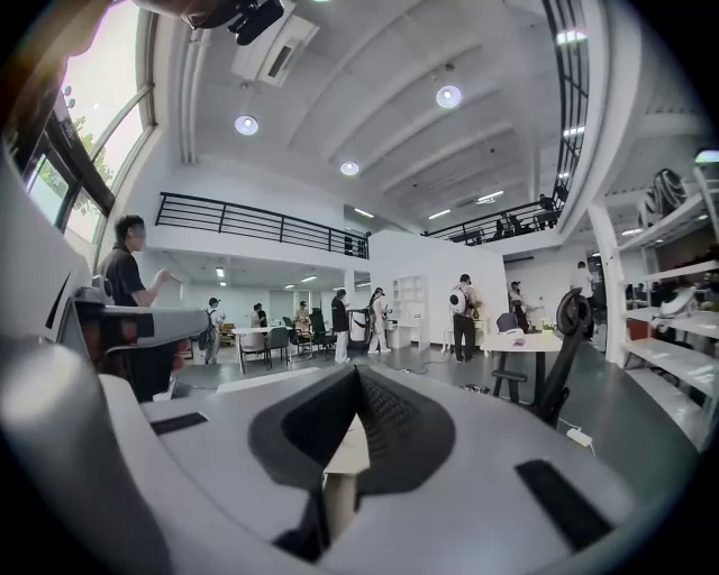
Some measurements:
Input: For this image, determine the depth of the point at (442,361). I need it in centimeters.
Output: 277.2 centimeters
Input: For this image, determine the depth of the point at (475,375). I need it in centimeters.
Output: 195.4 centimeters
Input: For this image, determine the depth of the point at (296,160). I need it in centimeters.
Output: 424.7 centimeters
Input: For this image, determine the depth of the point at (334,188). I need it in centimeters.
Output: 512.6 centimeters
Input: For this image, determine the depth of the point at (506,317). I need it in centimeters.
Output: 256.4 centimeters
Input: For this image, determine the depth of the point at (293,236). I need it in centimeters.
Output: 429.9 centimeters
